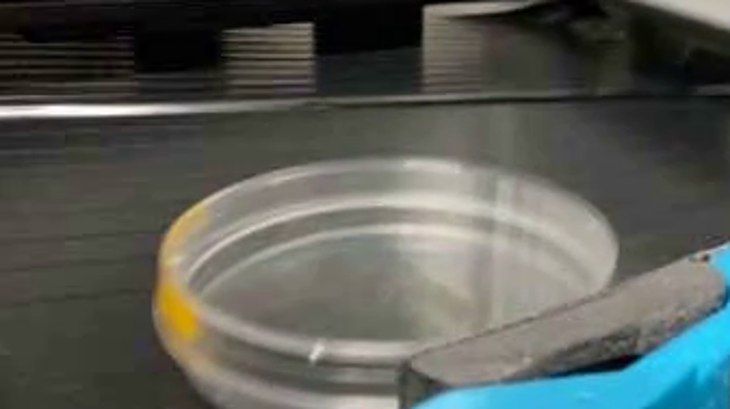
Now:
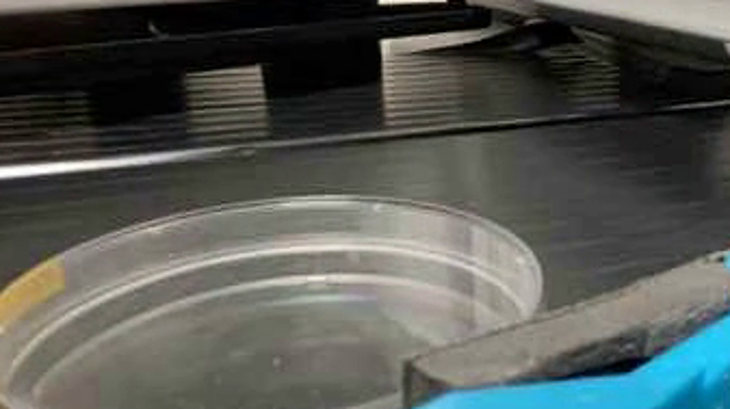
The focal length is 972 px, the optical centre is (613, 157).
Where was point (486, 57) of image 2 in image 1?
[521, 25]
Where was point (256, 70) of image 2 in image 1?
[306, 27]
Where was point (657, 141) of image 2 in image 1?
[684, 124]
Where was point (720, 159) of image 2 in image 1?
out of view
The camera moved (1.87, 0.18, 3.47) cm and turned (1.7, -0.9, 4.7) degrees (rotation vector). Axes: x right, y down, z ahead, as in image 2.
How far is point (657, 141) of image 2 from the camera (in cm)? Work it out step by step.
Match in image 1: (684, 124)
Lens distortion: small
With the camera's turn undone = (684, 124) rotated by (-1.7, 0.9, -4.7) degrees = (698, 146)
Disparity in x = 698 - 657 = 41 px
Pixels from centre = 698 - 613 = 85 px
Depth = (focal length * move right - pixels from centre * move ahead) / disparity = (972 * 1.87 - 85 * 3.47) / 41 = (1817.64 - 294.95) / 41 = 1522.69 / 41 = 37.1 cm
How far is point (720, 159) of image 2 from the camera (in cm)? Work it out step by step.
Match in image 1: out of view, so can't triangulate
Estimated depth ≈ 35.6 cm
